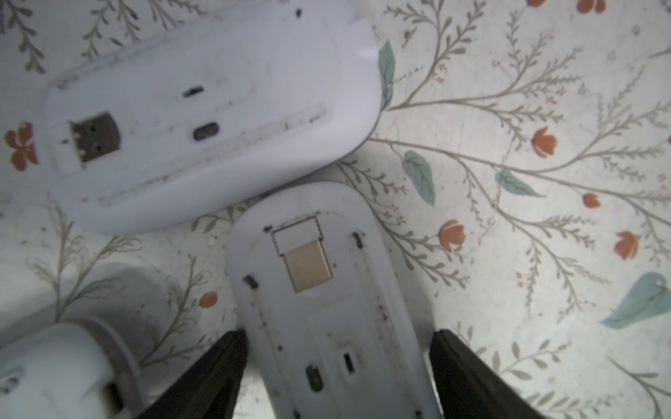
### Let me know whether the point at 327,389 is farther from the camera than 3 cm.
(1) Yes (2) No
(1) Yes

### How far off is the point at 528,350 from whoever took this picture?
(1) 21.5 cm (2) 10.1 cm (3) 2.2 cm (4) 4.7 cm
(2) 10.1 cm

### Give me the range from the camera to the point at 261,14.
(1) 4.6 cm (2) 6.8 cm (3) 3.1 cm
(2) 6.8 cm

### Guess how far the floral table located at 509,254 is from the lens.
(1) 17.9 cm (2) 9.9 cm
(2) 9.9 cm

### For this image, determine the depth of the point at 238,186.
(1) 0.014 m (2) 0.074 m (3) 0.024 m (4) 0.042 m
(2) 0.074 m

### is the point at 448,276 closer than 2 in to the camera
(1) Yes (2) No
(2) No

